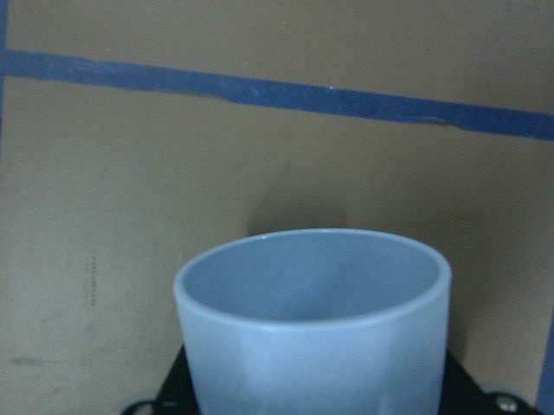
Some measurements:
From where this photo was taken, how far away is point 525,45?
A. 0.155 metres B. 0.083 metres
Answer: A
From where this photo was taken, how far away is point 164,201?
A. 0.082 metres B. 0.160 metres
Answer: B
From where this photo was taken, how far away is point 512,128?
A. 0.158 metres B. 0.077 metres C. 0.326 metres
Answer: A
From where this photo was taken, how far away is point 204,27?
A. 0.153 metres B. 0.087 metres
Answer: A
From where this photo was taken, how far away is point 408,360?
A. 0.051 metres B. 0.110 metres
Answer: B
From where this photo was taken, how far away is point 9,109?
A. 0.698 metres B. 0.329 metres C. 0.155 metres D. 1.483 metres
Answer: C
